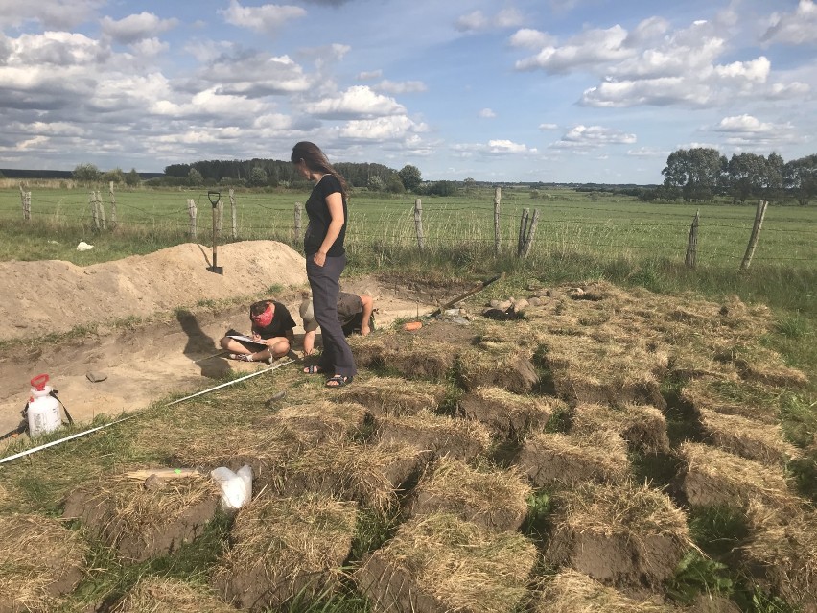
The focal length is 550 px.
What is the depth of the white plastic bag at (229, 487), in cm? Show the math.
Opposite edges: (225, 467), (225, 509)
True size ≈ 24.4 cm
Size in the image = 509 - 467 = 42 px
Depth = focal length * true size / size in the image = 550 * 24.4 / 42 = 319.5 cm
